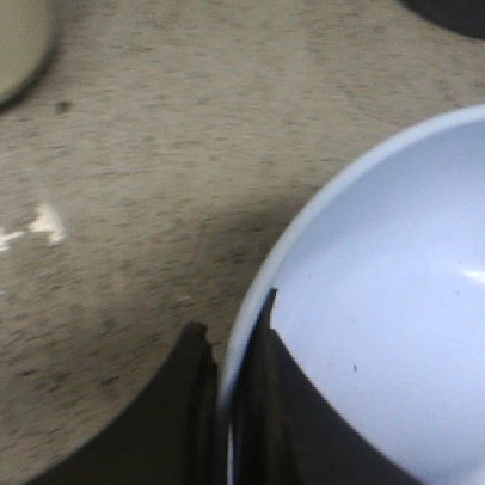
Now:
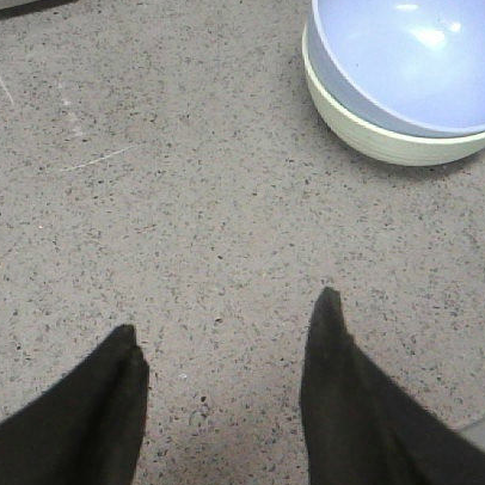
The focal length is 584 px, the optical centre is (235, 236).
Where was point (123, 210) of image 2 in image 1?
out of view
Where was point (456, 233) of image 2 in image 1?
out of view
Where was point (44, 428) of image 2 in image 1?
on the gripper
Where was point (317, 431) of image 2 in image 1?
on the gripper
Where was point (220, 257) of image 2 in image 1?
out of view
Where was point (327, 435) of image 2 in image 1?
on the gripper
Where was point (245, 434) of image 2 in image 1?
out of view
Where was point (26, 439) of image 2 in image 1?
on the gripper
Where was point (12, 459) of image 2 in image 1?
on the gripper
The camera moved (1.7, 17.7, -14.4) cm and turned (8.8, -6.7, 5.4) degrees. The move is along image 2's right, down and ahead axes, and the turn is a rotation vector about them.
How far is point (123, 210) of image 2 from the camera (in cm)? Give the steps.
Same point in image 1: out of view, so can't triangulate
Depth by eye ≈ 34.3 cm
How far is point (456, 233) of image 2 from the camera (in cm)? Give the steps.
Same point in image 1: out of view, so can't triangulate
Depth by eye ≈ 33.2 cm
